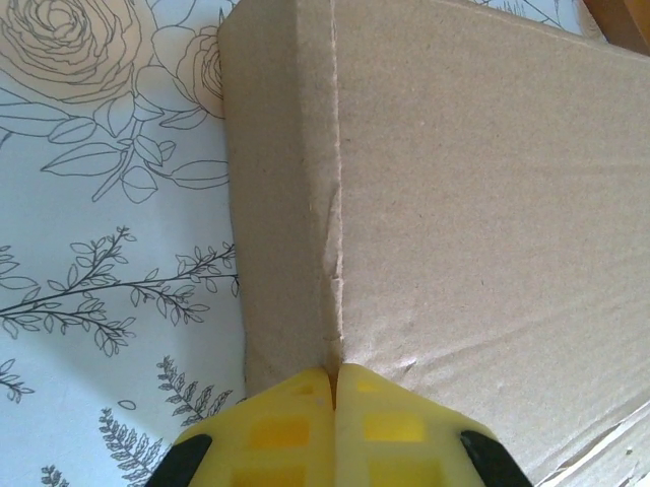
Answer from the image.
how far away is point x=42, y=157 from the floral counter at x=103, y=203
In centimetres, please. About 1.7 centimeters apart.
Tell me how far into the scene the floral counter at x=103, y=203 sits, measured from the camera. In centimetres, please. The floral counter at x=103, y=203 sits about 10.3 centimeters away.
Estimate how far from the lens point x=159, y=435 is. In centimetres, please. Its depth is about 11.9 centimeters.
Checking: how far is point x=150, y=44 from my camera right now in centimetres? Roughly 10.5 centimeters.
